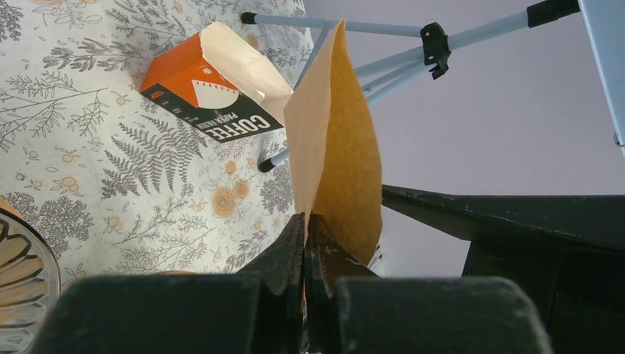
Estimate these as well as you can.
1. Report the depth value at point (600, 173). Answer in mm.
587
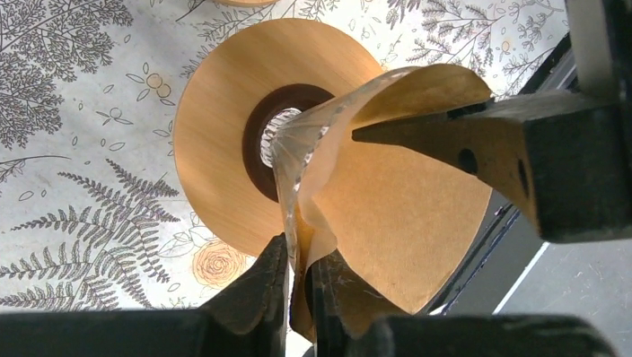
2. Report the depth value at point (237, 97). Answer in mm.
178
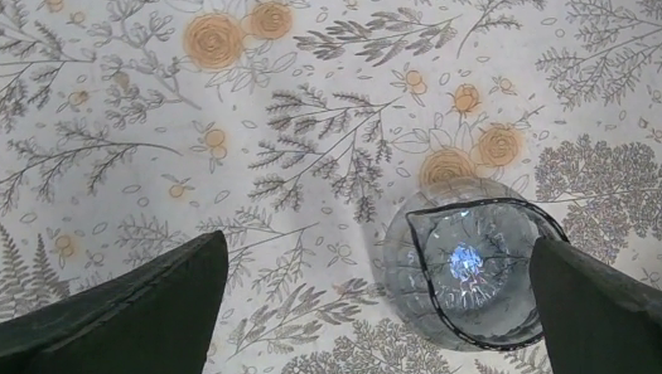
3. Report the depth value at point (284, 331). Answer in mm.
358
